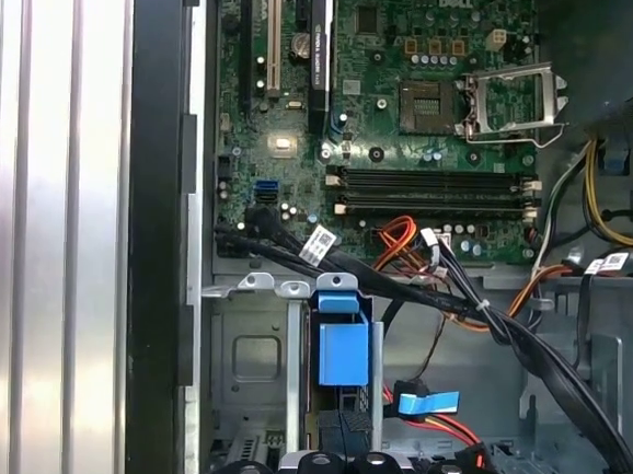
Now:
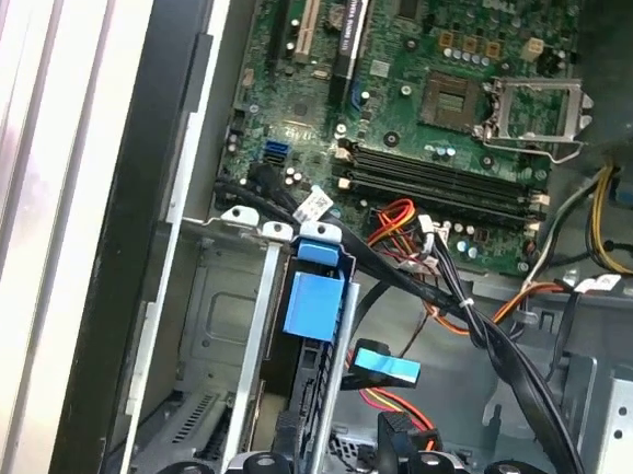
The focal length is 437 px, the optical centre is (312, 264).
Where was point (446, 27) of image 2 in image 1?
[408, 34]
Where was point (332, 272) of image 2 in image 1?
[353, 316]
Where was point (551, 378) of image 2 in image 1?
[579, 361]
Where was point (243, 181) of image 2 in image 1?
[241, 225]
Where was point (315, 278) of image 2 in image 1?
[340, 327]
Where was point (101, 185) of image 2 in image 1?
[102, 254]
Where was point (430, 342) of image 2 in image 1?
[452, 342]
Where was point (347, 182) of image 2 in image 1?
[343, 207]
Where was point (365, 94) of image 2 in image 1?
[343, 116]
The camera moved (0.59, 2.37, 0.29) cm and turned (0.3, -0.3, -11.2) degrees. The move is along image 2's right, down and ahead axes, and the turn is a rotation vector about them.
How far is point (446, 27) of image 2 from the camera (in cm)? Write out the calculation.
Same point in image 1: (408, 34)
Lens distortion: small
With the camera's turn undone = (408, 34) rotated by (-0.3, 0.3, 11.2) degrees = (453, 60)
Disparity in y = 60 - 27 = 33 px
Pixels from centre = 60 - 264 = -204 px
Depth = (focal length × move down - pixels from centre × move ahead) / disparity = (437 × 2.37 - (-204) × 0.29) / 33 = (1035.69 - (-59.16)) / 33 = 1094.85 / 33 = 33.2 cm
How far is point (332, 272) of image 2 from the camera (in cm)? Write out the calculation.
Same point in image 1: (353, 316)
Lens distortion: small
With the camera's turn undone = (353, 316) rotated by (-0.3, 0.3, 11.2) degrees = (344, 326)
Disparity in y = 326 - 272 = 54 px
Pixels from centre = 326 - 264 = 62 px
Depth = (focal length × move down - pixels from centre × move ahead) / disparity = (437 × 2.37 - 62 × 0.29) / 54 = (1035.69 - 17.98) / 54 = 1017.71 / 54 = 18.8 cm
